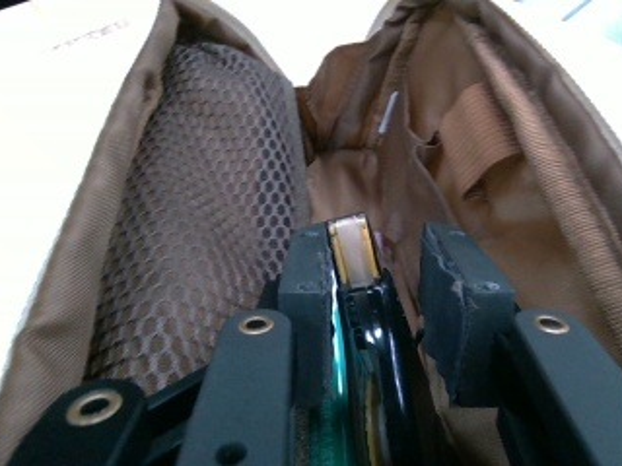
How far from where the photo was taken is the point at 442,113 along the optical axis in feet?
0.412

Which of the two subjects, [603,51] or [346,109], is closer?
[346,109]

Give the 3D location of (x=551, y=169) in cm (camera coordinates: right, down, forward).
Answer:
(4.9, -1.3, 8.3)

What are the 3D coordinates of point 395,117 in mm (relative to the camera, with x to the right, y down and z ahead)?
(32, -44, 159)

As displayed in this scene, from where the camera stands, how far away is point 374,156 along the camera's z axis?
193 mm

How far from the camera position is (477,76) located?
109 mm

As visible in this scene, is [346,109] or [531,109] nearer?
[531,109]

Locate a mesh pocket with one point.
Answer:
(203, 241)

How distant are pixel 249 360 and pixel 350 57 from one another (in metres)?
0.135

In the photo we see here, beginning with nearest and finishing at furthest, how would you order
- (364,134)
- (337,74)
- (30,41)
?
(337,74), (364,134), (30,41)

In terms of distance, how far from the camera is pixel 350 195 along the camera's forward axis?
19.3 centimetres

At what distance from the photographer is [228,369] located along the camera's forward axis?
0.201 ft

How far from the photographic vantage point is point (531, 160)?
0.087 meters

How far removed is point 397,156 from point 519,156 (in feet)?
0.226

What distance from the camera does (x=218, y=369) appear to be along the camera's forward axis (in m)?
0.061

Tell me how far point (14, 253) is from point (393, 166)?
6.65 inches

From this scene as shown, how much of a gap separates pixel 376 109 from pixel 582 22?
5.878 feet

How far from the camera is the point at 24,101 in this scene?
25.6 centimetres
